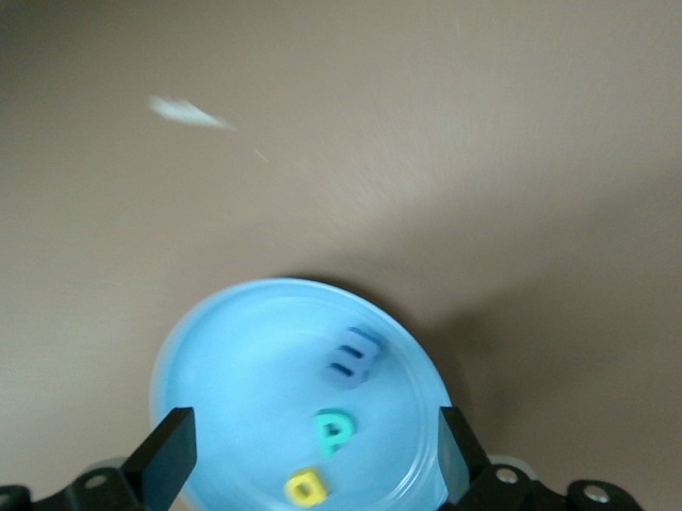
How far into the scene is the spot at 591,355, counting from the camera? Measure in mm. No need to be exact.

236

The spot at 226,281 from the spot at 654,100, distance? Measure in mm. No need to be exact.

266

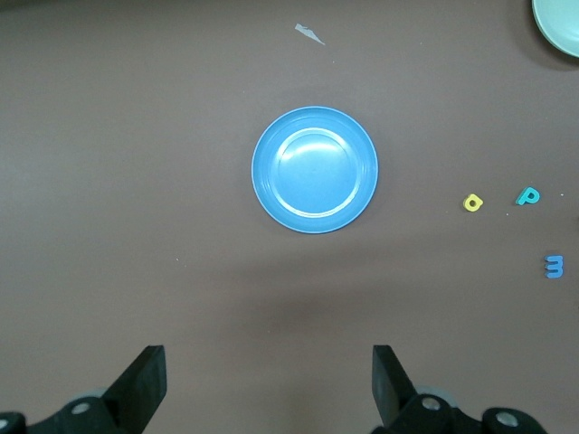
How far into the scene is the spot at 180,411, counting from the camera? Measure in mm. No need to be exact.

639

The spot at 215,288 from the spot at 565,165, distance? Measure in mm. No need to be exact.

603

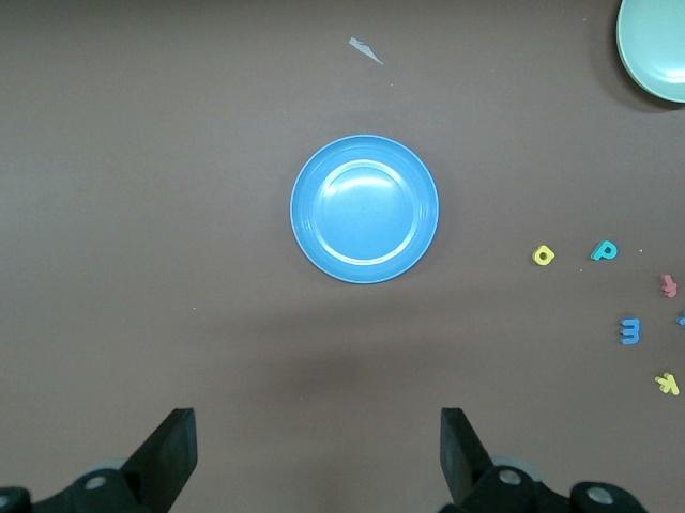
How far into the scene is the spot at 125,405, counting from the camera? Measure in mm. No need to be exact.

607

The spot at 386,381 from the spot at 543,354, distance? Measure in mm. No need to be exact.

230

